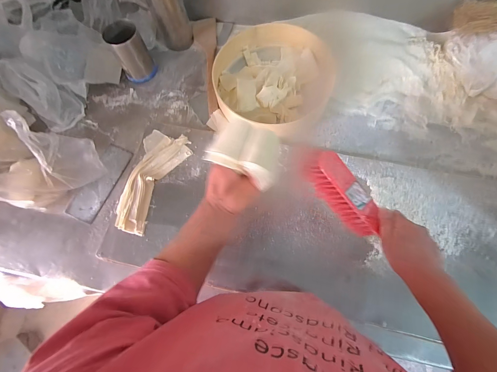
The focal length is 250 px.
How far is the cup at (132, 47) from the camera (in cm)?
65.3
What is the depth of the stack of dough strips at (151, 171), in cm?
58.7
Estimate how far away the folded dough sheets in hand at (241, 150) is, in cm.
37.9
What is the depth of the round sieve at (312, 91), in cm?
64.0
